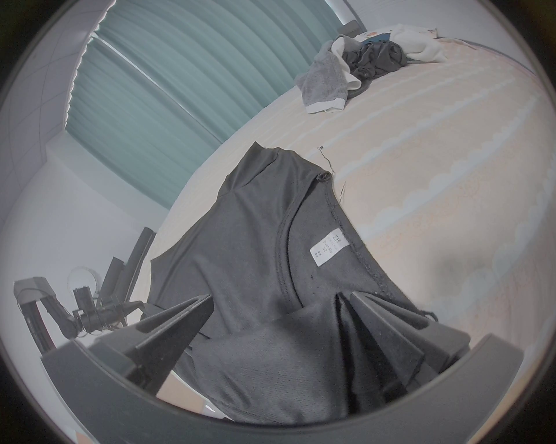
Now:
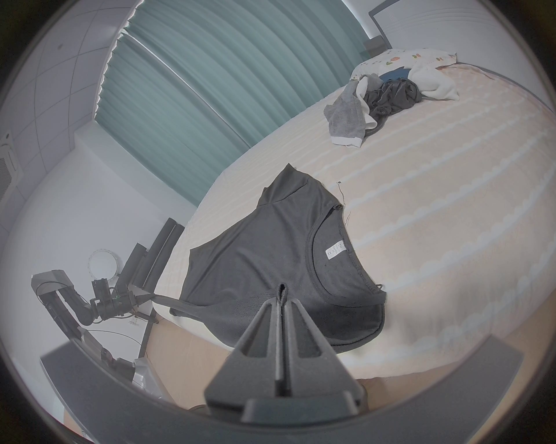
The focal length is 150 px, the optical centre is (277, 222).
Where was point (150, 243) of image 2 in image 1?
[127, 255]
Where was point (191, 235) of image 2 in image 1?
[159, 243]
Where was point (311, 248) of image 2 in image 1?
[285, 247]
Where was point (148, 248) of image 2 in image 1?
[125, 261]
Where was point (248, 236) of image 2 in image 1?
[205, 237]
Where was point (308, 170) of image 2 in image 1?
[280, 144]
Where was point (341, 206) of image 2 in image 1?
[329, 176]
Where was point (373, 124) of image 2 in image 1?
[357, 84]
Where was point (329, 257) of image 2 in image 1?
[319, 261]
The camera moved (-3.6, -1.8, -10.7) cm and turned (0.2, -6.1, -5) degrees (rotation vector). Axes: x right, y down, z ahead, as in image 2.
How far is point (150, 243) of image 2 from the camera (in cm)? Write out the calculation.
Match in image 1: (127, 255)
Lens distortion: too large to triangulate
Depth by eye: about 188.5 cm
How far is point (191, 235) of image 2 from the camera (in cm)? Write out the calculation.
Match in image 1: (159, 243)
Lens distortion: too large to triangulate
Depth by eye: about 85.0 cm
